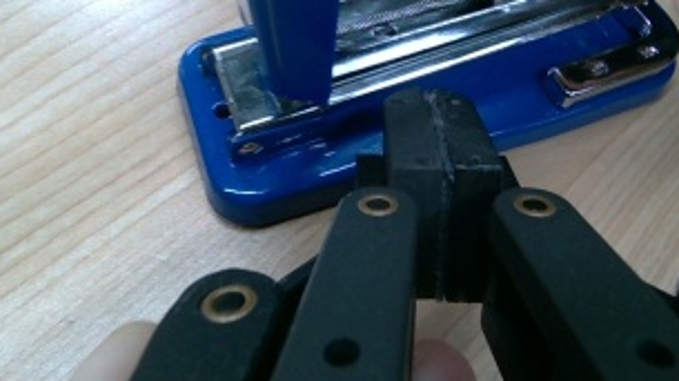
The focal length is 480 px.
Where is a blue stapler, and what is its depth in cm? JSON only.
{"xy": [555, 45], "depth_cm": 12.7}
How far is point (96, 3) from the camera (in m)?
0.135
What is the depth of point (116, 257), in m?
0.098
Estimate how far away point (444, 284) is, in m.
0.065
